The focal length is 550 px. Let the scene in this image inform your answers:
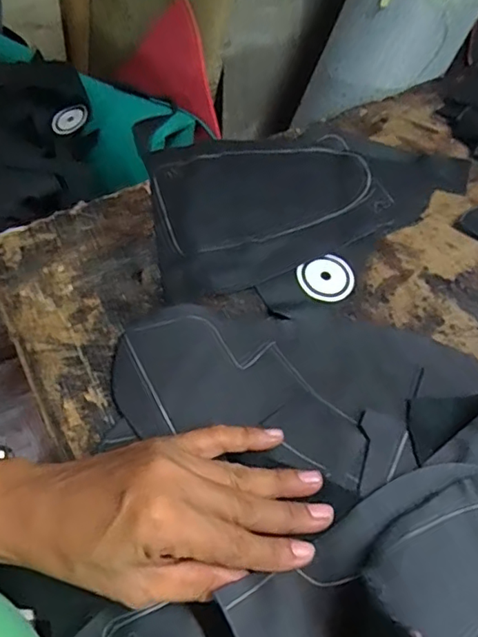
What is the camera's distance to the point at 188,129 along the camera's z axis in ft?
1.888

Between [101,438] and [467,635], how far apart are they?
218mm

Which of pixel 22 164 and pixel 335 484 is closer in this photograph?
pixel 335 484

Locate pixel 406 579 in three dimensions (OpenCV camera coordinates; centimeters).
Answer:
(8.2, 12.8, 26.4)

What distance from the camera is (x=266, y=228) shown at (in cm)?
39.9

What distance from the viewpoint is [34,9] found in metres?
0.787

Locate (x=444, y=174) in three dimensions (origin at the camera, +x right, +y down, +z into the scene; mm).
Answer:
(166, -116, 441)

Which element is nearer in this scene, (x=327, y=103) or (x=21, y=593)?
(x=21, y=593)

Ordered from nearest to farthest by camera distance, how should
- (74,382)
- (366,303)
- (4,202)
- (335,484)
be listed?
(335,484) → (74,382) → (366,303) → (4,202)

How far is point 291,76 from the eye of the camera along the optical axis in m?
0.700

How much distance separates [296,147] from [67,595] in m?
0.354

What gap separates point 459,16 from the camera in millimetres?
462

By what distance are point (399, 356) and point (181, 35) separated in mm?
424

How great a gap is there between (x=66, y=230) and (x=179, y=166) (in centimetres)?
10.1

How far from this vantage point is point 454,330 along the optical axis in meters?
0.372

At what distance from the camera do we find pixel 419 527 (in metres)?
0.278

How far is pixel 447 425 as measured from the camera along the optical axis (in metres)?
0.321

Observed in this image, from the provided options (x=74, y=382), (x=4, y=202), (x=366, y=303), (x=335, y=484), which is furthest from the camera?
(x=4, y=202)

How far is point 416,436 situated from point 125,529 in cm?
17.5

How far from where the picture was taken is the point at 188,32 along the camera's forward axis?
0.568 meters

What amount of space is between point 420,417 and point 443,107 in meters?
0.301

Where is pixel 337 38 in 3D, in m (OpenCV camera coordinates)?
(0.096, -0.271, 0.534)

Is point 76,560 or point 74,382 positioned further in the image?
point 74,382
